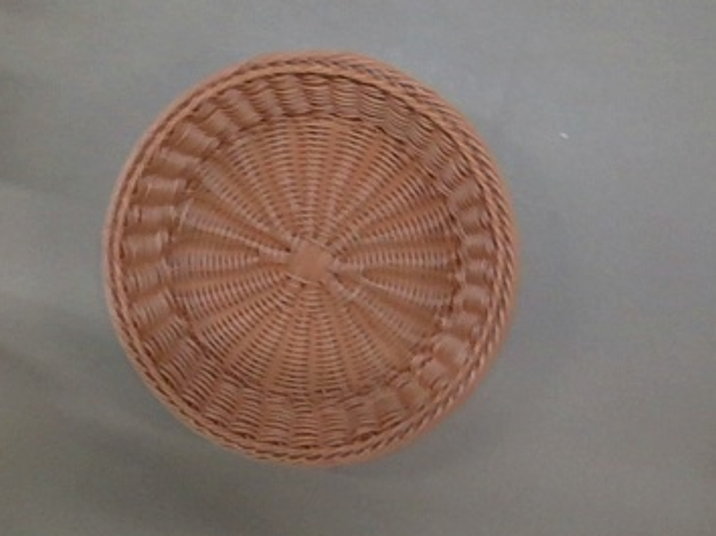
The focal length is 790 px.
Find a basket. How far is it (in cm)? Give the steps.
Position in the image: (310, 237)
Opposite edges: (310, 53), (310, 464)
Size in the image = 464 - 53 = 411 px
Physical size ≈ 28.9 cm
Depth = focal length · physical size / size in the image = 790 · 28.9 / 411 = 55.5 cm
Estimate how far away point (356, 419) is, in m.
0.594
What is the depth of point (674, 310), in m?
0.609
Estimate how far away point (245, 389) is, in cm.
60.5
